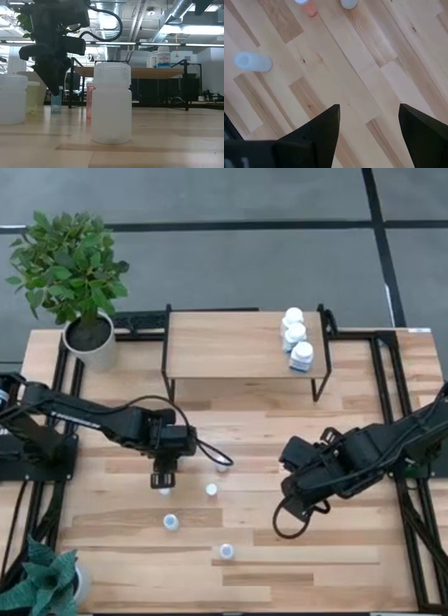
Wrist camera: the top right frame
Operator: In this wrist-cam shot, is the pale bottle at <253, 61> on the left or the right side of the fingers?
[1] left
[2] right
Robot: [1] left
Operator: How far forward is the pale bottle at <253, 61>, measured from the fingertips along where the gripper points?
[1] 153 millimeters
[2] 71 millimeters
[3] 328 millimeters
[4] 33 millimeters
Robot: [1] 153 millimeters
